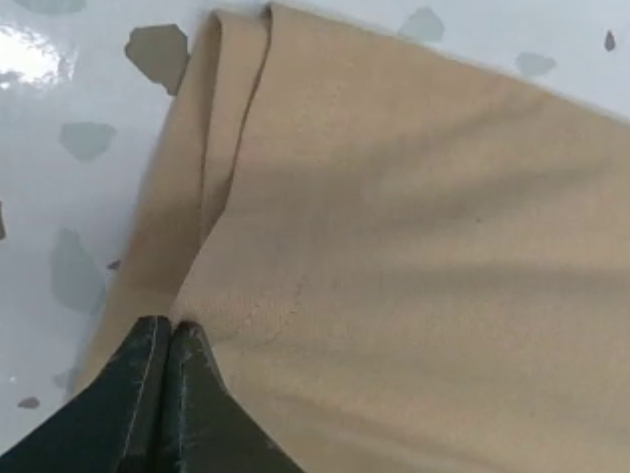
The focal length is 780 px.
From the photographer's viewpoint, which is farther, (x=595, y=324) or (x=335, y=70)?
(x=595, y=324)

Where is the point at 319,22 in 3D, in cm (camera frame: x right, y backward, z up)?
(0.1, -19.6, 5.4)

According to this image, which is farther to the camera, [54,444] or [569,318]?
[569,318]

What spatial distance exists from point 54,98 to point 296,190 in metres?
0.06

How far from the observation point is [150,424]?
0.304 ft

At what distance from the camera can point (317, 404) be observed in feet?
0.68

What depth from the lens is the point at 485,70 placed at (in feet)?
0.69

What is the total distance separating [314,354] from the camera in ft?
0.67

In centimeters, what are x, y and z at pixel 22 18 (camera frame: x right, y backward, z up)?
(-7.0, -17.8, 5.2)

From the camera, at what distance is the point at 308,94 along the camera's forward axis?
198 millimetres

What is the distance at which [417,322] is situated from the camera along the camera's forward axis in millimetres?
212

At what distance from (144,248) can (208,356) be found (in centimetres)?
7.8

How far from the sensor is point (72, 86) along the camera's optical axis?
0.602 feet

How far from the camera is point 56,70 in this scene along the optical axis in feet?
0.60

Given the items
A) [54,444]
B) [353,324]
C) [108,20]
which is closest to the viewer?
[54,444]

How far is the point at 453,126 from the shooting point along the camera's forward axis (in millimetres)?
209

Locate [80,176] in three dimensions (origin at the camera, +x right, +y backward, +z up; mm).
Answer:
(-58, -187, 15)

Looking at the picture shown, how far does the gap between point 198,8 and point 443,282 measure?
3.76 inches

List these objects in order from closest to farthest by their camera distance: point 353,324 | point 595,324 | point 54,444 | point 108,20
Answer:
point 54,444 → point 108,20 → point 353,324 → point 595,324

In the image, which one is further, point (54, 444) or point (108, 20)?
point (108, 20)

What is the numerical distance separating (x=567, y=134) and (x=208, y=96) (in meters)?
0.10

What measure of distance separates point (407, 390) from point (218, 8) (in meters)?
0.11

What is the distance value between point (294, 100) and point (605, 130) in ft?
0.29
